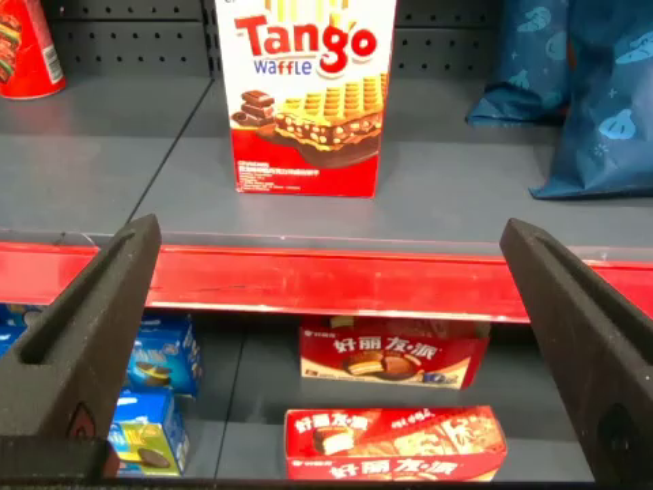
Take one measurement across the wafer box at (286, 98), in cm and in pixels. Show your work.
True span ≈ 9.7 cm
Endpoints: (226, 98), (385, 98)
Span in the image = 385 - 226 = 159 px
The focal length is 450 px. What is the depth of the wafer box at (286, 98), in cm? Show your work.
Distance from the camera = focal length × true span / span in the image = 450 × 9.7 / 159 = 27.5 cm
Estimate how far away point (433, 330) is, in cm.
56.8
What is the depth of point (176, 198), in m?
0.321
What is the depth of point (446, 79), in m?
0.484
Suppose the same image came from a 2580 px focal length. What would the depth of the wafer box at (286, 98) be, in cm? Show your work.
Distance from the camera = focal length × true span / span in the image = 2580 × 9.7 / 159 = 157.4 cm
